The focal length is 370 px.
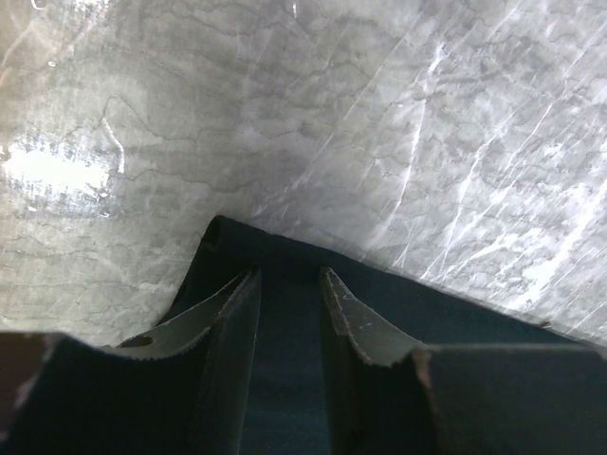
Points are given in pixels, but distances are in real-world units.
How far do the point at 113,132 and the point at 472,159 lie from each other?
13.9 cm

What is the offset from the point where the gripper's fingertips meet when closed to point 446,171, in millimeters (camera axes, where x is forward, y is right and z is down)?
(8, 67, -43)

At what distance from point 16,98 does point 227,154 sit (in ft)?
0.198

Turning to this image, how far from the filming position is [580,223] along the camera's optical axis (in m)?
0.200

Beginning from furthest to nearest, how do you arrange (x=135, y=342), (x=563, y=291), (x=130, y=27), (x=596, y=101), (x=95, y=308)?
(x=563, y=291)
(x=596, y=101)
(x=95, y=308)
(x=130, y=27)
(x=135, y=342)

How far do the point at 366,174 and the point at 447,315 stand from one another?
3.85 inches

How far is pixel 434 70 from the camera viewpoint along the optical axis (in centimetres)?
13.5

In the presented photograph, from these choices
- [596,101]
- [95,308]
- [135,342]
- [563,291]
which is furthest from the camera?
[563,291]

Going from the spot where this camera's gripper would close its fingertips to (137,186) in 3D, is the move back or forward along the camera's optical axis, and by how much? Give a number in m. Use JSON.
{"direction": "back", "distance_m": 0.026}

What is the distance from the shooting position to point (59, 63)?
10.2 centimetres

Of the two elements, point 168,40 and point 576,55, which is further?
point 576,55

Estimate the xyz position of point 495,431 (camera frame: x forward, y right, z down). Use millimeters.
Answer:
(29, 15, 16)

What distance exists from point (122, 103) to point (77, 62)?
1.5 centimetres

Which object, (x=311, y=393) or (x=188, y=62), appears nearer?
(x=188, y=62)

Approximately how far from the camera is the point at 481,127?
153 mm

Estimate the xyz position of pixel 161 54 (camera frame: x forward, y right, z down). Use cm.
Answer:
(10.8, -4.1, -5.1)

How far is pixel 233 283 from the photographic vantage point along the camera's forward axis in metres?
0.119

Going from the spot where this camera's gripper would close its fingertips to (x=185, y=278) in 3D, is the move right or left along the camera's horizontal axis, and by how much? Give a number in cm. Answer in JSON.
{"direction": "left", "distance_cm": 4.0}

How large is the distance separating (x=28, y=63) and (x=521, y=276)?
0.770 feet

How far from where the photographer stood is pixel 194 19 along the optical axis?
0.349 ft

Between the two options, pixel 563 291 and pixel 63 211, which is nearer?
pixel 63 211

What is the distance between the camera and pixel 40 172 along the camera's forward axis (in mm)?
113

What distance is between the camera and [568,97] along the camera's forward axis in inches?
6.23

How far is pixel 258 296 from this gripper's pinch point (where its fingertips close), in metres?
0.016

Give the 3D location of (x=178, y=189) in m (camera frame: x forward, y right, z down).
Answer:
(0.128, -0.042, -0.014)

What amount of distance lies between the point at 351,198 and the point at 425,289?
0.069 metres

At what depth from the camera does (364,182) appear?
148mm
